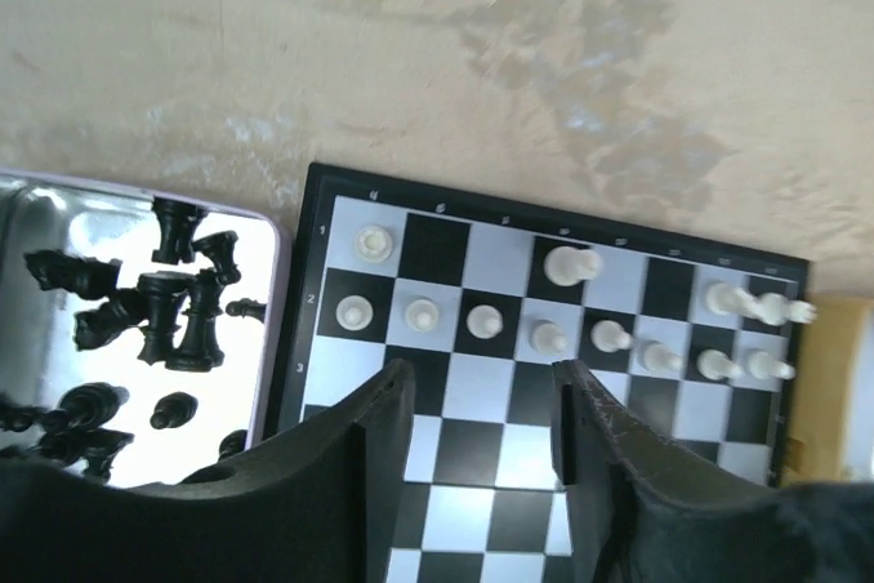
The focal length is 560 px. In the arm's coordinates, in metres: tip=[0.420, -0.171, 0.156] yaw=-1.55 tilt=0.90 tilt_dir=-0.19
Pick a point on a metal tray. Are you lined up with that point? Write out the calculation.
Metal tray: at (30, 212)
Where the gripper would land if lowered straight down: (436, 342)
Gap right in the image ≈ -0.172 m
Gap up in the image ≈ 0.056 m
Image right, in the arm's axes = (cos(yaw), sin(yaw)) = (cos(-1.55), sin(-1.55)) = (0.021, -1.000)
Image up, in the arm's axes = (-sin(yaw), cos(yaw)) = (1.000, 0.021)
Move = gap right · image right + gap up · image up = -0.172 · (0.021, -1.000) + 0.056 · (1.000, 0.021) = (0.052, 0.173) m
Target = tip + move = (0.420, -0.171) + (0.052, 0.173) = (0.472, 0.002) m
Distance to move = √(0.052² + 0.173²) = 0.181 m
Lined up (within 0.02 m)? 0.181 ≥ 0.02, so no
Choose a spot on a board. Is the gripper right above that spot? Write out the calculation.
Board: at (481, 524)
Where the gripper would land if lowered straight down: (436, 342)
Gap right in the image ≈ 0.023 m
Gap up in the image ≈ -0.091 m
Image right, in the arm's axes = (cos(yaw), sin(yaw)) = (cos(-1.55), sin(-1.55)) = (0.021, -1.000)
Image up, in the arm's axes = (-sin(yaw), cos(yaw)) = (1.000, 0.021)
Move = gap right · image right + gap up · image up = 0.023 · (0.021, -1.000) + (-0.091) · (1.000, 0.021) = (-0.091, -0.025) m
Target = tip + move = (0.420, -0.171) + (-0.091, -0.025) = (0.329, -0.196) m
Distance to move = √((-0.091)² + (-0.025)²) = 0.094 m
Lined up (within 0.02 m)? 0.094 ≥ 0.02, so no
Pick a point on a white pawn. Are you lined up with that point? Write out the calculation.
White pawn: at (717, 366)
Where the gripper would land if lowered straight down: (436, 342)
Gap right in the image ≈ 0.151 m
Gap up in the image ≈ -0.015 m
Image right, in the arm's axes = (cos(yaw), sin(yaw)) = (cos(-1.55), sin(-1.55)) = (0.021, -1.000)
Image up, in the arm's axes = (-sin(yaw), cos(yaw)) = (1.000, 0.021)
Move = gap right · image right + gap up · image up = 0.151 · (0.021, -1.000) + (-0.015) · (1.000, 0.021) = (-0.012, -0.151) m
Target = tip + move = (0.420, -0.171) + (-0.012, -0.151) = (0.408, -0.322) m
Distance to move = √((-0.012)² + (-0.151)²) = 0.151 m
Lined up (within 0.02 m)? 0.151 ≥ 0.02, so no
